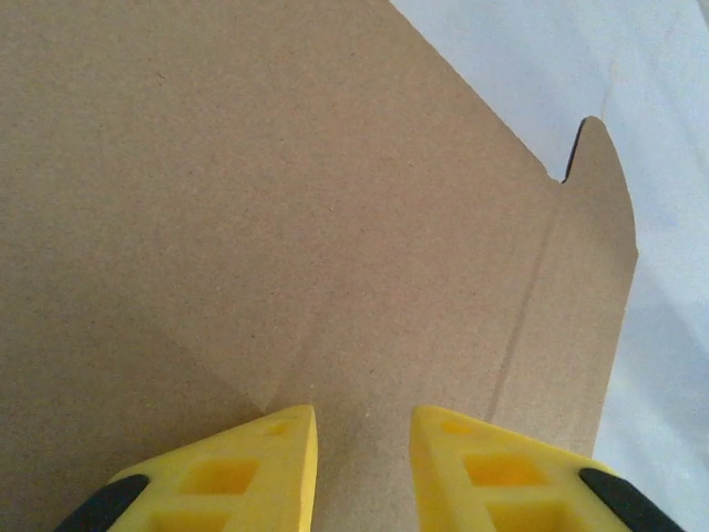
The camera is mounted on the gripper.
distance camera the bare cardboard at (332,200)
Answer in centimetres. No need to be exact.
Maybe 11cm.
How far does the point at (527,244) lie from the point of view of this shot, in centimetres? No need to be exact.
Close to 15cm.
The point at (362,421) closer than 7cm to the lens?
no
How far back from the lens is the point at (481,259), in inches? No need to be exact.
That's 5in.
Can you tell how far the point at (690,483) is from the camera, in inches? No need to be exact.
About 11in from the camera.
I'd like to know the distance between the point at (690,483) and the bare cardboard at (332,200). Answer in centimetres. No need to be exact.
About 31cm, straight-line.
